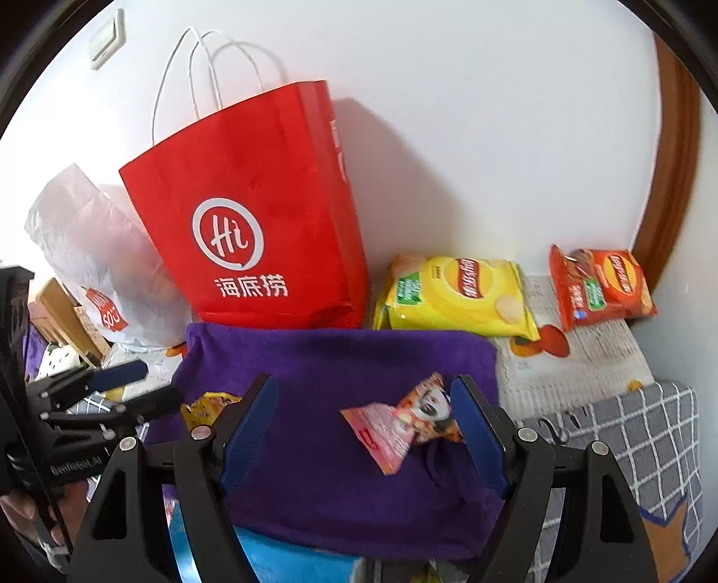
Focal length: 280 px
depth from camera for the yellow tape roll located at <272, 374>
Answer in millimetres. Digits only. yellow tape roll not visible
